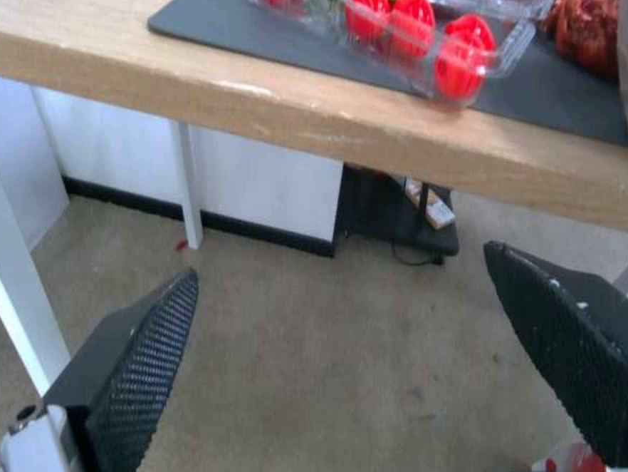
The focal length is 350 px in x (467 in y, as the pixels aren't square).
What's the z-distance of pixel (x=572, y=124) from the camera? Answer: Somewhere near 20.0 centimetres.
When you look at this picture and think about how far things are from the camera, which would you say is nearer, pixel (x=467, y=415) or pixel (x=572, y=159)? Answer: Pixel (x=572, y=159) is the nearer one.
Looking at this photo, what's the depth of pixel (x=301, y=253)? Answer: I'd estimate 112.2 centimetres.
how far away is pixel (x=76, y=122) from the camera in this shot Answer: Roughly 99.9 centimetres.
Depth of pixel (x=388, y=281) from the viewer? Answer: It's roughly 110.4 centimetres from the lens.
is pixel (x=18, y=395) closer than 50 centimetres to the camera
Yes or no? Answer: no
